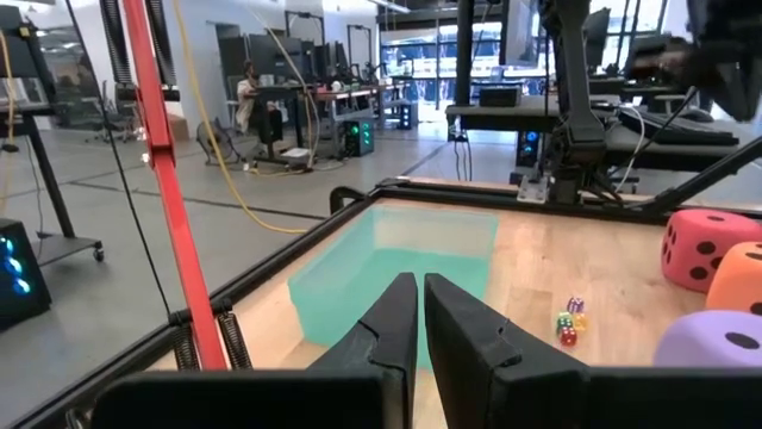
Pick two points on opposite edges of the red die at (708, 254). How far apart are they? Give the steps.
Real size ≈ 9.9 cm
Endpoints: (699, 291), (719, 211)
Size in the image = √((719 − 699)² + (291 − 211)²) = 82 px
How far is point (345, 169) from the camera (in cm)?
414.3
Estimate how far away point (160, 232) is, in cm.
272.4
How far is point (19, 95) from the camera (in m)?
1.960
